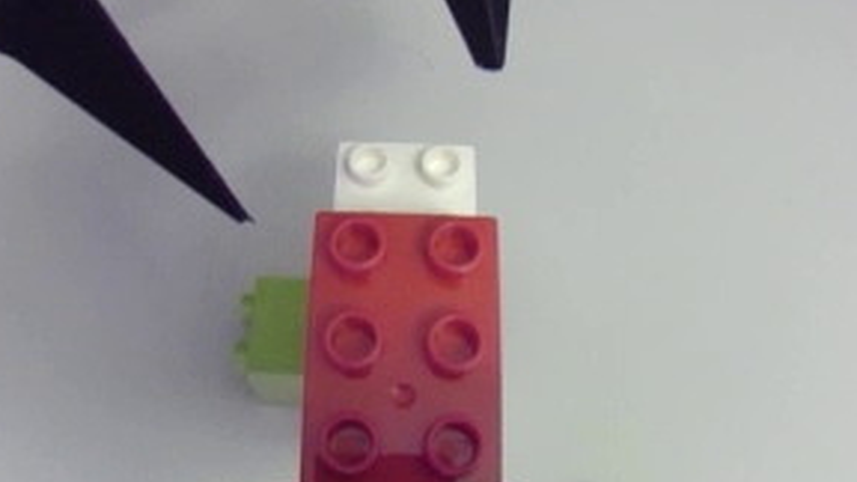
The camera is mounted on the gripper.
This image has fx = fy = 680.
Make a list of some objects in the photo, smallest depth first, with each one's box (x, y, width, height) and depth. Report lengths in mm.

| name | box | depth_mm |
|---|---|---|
| white toy brick | [333, 143, 143, 71] | 151 |
| green toy brick | [235, 277, 71, 128] | 190 |

